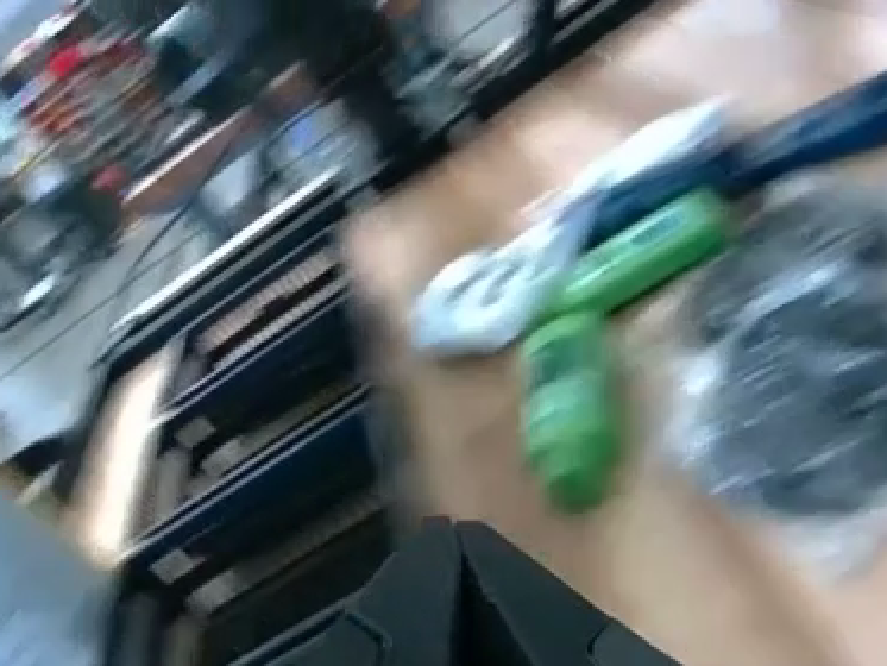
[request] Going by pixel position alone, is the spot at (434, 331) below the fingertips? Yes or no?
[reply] no
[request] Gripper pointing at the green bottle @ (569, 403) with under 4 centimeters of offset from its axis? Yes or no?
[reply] no
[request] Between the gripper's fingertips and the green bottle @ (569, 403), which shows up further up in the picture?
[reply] the green bottle @ (569, 403)
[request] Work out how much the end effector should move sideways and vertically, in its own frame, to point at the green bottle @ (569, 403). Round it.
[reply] right by 6 centimeters; down by 4 centimeters
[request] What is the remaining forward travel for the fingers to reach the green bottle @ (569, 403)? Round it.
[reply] around 20 centimeters
